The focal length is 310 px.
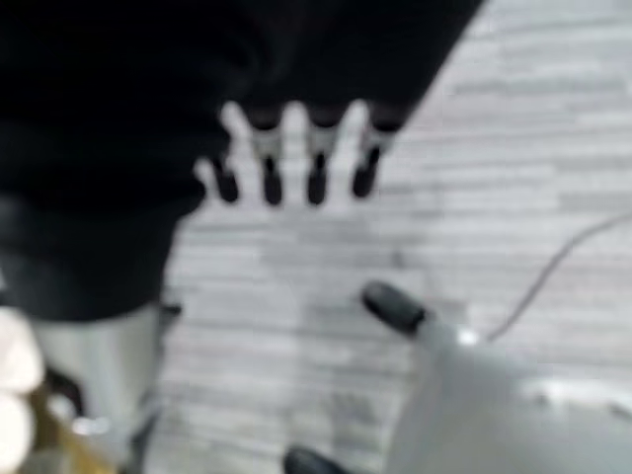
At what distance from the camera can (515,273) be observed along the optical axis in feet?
1.74

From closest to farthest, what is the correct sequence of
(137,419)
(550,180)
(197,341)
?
(137,419) → (550,180) → (197,341)

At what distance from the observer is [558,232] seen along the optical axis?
527 millimetres

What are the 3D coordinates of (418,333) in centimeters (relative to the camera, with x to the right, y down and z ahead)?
(18.2, 12.6, 48.6)

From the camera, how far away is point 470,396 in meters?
0.18

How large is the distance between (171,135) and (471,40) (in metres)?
0.80

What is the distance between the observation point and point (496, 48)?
0.62m

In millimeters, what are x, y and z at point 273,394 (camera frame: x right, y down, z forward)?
(-53, 271, 594)

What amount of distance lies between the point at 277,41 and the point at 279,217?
22.83 inches

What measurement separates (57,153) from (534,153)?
0.70 meters

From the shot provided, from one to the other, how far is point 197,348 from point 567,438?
62.3 centimetres

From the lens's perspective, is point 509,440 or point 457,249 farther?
point 457,249

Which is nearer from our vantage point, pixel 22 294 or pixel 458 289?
pixel 22 294

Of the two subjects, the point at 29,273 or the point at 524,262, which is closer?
the point at 29,273

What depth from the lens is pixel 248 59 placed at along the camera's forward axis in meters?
0.07

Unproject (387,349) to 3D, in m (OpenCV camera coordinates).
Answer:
(0.156, 0.175, 0.564)

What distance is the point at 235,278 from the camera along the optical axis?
66.3 centimetres

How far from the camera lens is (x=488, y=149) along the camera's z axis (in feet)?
1.91

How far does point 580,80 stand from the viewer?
0.57 meters

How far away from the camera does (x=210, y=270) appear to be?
681mm

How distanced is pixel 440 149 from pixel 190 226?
55.7 centimetres

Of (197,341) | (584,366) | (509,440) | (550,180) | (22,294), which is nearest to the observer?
(22,294)

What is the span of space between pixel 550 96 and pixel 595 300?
1.227ft
